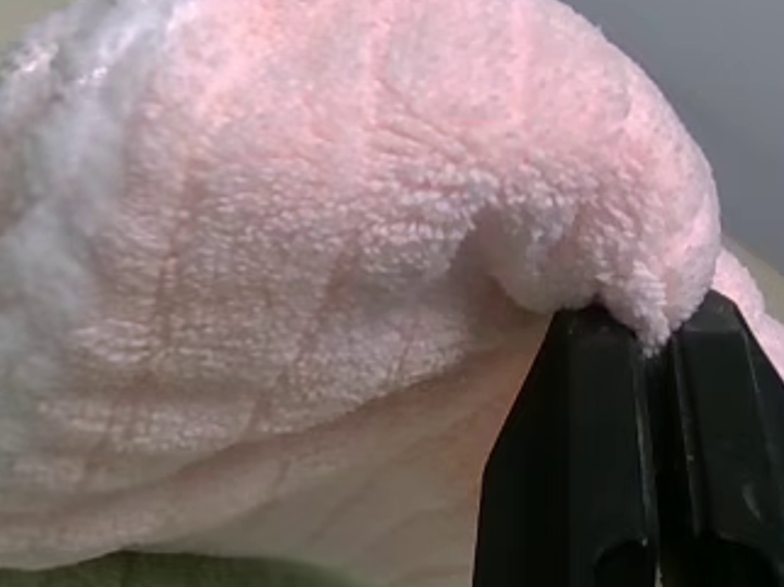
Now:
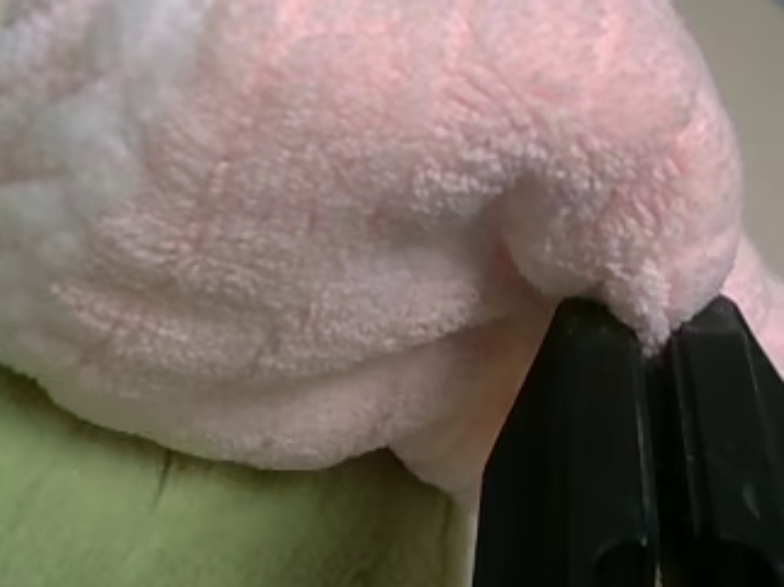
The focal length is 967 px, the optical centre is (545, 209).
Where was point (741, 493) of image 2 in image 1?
on the gripper
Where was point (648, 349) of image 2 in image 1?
on the gripper
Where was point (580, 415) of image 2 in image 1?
on the gripper
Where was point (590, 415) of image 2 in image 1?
on the gripper
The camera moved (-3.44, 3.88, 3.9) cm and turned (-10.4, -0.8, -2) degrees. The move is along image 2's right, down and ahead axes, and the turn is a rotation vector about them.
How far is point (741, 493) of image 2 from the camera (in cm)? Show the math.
Same point in image 1: it moves with the camera, so can't triangulate
Depth ≈ 8.2 cm
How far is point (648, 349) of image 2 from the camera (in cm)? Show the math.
Same point in image 1: it moves with the camera, so can't triangulate
Depth ≈ 10.5 cm
